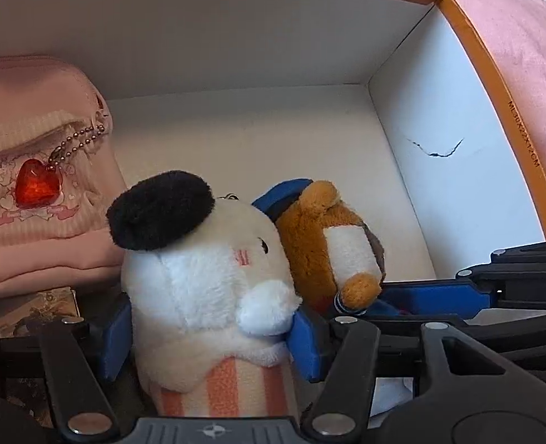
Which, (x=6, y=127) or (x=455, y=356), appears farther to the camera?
(x=6, y=127)

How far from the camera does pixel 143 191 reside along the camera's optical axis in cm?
13.0

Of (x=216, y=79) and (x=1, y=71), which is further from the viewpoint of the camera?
(x=216, y=79)

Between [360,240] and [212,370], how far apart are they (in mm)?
93

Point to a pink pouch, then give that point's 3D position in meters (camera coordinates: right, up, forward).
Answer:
(28, 171), at (-0.102, 0.021, 0.152)

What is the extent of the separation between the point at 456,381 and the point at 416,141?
24.2cm

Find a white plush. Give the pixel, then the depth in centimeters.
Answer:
(206, 271), 12.9 centimeters

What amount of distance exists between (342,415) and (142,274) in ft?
0.285

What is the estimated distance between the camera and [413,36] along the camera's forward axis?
10.20 inches

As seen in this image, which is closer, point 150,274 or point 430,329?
point 430,329

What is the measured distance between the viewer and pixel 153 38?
0.196 meters

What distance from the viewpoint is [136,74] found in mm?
221

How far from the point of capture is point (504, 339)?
0.110 meters

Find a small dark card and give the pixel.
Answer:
(33, 304)

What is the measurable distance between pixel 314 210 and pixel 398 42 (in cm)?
15.9

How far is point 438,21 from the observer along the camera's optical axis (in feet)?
0.776

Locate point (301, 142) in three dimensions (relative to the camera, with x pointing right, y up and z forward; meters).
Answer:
(0.020, 0.053, 0.279)

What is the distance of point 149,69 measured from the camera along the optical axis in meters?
0.221

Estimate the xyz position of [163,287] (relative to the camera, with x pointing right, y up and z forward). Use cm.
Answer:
(-3.4, -2.1, 12.8)

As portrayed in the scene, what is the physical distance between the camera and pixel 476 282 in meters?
0.173
